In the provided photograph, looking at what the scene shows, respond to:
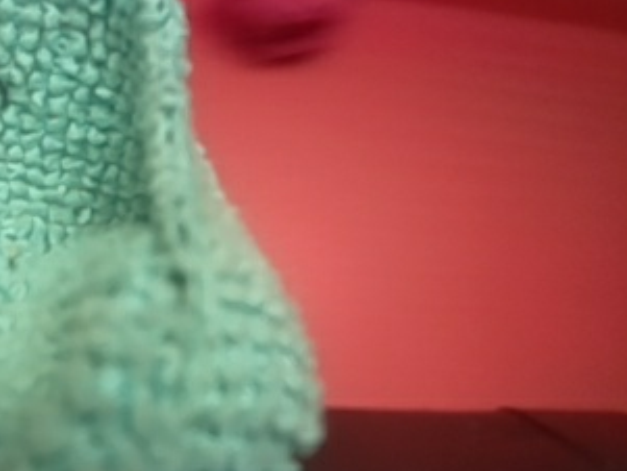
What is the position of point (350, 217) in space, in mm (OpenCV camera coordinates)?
(14, -6, 256)

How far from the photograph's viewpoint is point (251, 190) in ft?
0.82

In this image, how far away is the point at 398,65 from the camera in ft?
0.90

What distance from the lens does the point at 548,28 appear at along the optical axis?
29.4cm

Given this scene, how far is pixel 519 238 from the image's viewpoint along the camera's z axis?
27.1 centimetres

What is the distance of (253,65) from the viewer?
26.0cm

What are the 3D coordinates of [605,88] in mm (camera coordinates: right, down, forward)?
(116, -58, 295)

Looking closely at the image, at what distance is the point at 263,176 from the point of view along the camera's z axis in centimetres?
25.2

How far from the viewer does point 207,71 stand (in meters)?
0.26

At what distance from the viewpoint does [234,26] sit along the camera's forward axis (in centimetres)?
26.1

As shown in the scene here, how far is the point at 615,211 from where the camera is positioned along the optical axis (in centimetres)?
28.4
